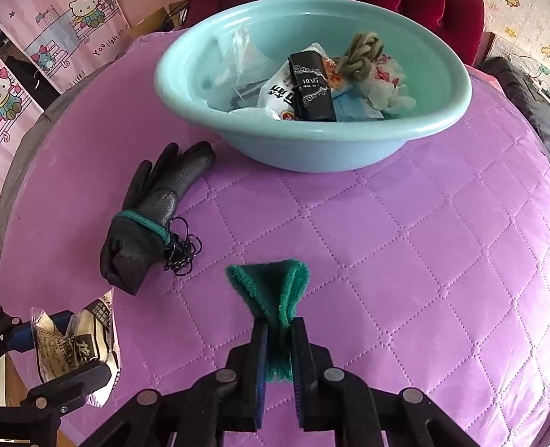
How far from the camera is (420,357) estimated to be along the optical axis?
5.75 inches

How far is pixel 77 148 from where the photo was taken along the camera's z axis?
283mm

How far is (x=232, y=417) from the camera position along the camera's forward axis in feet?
0.19

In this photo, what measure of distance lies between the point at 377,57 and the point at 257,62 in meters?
0.12

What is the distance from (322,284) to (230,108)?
18.1 centimetres

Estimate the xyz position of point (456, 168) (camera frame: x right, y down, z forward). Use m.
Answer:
(0.179, -0.061, 0.206)

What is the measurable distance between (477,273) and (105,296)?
0.27 meters

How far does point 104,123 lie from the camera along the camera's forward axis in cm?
29.4

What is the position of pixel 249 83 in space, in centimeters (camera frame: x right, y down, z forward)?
(-2.4, -13.1, 21.3)

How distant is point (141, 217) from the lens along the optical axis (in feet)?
0.58

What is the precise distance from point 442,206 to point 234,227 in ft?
0.60

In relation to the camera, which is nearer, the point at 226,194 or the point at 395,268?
the point at 395,268

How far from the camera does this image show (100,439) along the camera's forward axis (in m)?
0.04

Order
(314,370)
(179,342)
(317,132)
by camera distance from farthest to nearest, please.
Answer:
(179,342) > (317,132) > (314,370)

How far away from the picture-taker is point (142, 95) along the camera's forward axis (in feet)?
1.00

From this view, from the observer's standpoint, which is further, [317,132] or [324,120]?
[324,120]

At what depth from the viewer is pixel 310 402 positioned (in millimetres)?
63
